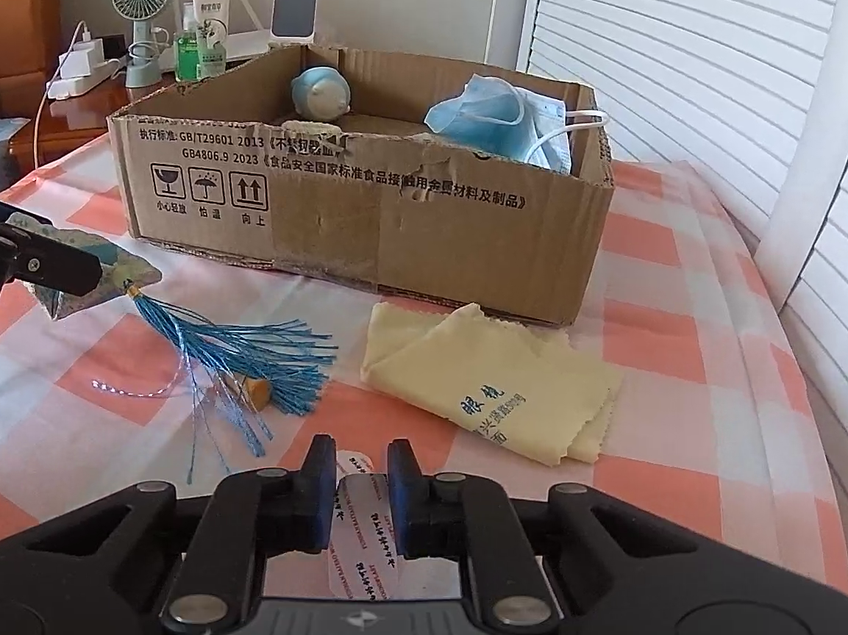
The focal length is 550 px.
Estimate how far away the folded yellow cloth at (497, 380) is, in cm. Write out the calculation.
Actual span ≈ 11.1 cm
Edge pixels: (365, 341), (611, 414)
Apparent span = √((611 - 365)² + (414 - 341)²) = 257 px
Depth = focal length × actual span / apparent span = 550 × 11.1 / 257 = 23.8 cm
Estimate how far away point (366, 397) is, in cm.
22.0
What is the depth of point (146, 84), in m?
0.775
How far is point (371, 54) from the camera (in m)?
0.432
